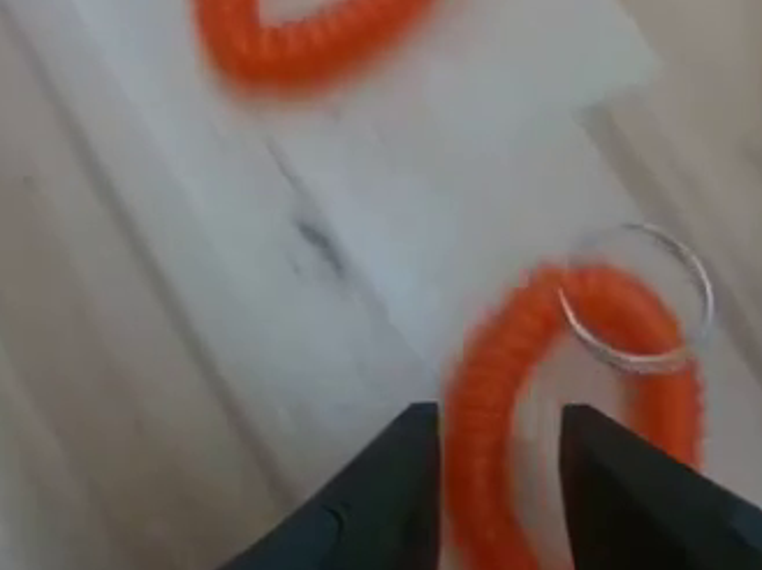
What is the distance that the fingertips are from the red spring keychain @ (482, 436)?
0.3 centimetres.
